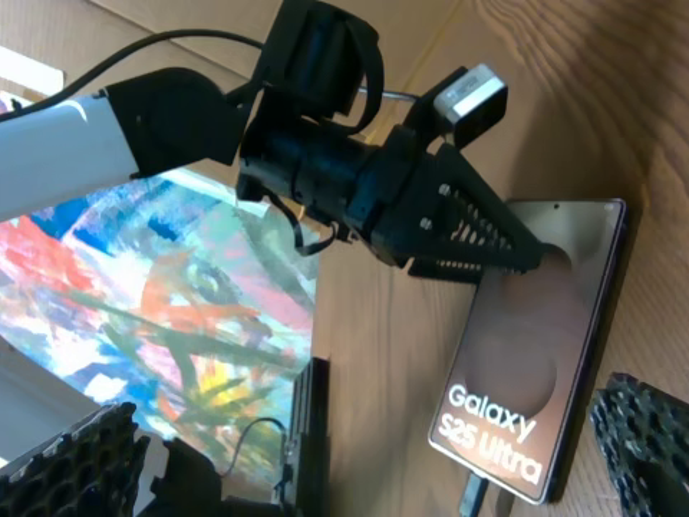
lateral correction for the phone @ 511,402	Right
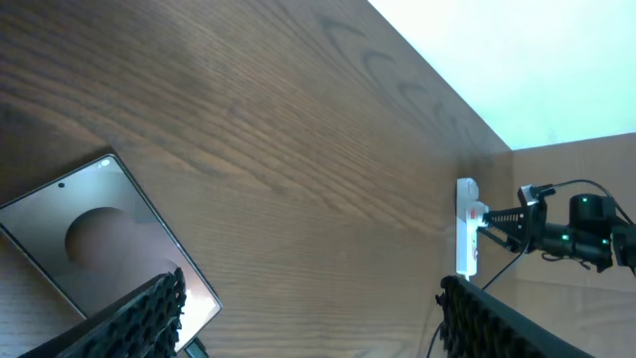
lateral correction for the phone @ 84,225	Left
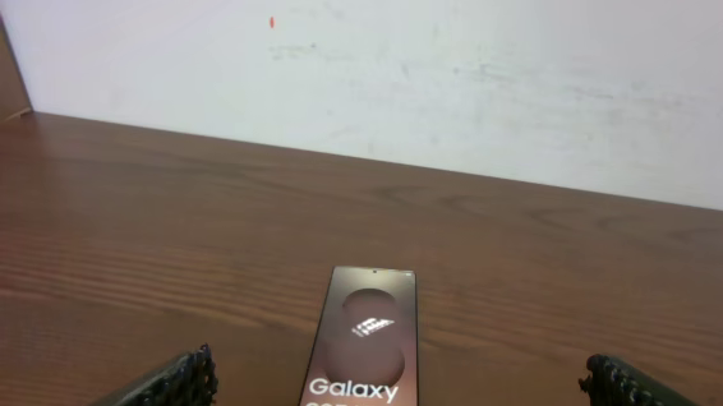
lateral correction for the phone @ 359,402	Left
